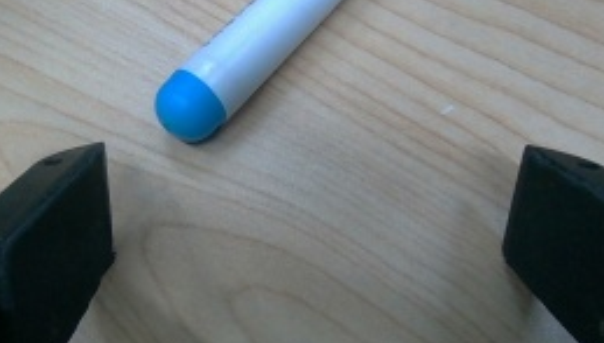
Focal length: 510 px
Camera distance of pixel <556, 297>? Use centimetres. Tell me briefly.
The distance from the camera to pixel <556, 297> is 8.2 cm.
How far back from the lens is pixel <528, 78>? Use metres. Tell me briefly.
The range from the camera to pixel <528, 78> is 0.126 m.
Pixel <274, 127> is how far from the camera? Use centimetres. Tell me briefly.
Along the camera's viewing axis, pixel <274, 127> is 11.5 cm out.
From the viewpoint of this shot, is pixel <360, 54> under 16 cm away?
yes
